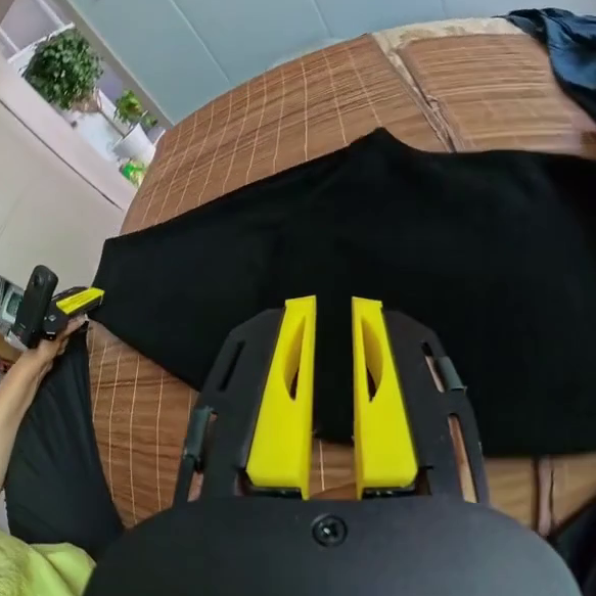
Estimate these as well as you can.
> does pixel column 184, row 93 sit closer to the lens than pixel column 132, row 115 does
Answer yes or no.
Yes.
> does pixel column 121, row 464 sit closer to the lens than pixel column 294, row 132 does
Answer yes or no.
Yes.
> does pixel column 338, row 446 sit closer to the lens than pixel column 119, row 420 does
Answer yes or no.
Yes.
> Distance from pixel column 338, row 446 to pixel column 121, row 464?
441 mm.
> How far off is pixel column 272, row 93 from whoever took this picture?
775 mm.
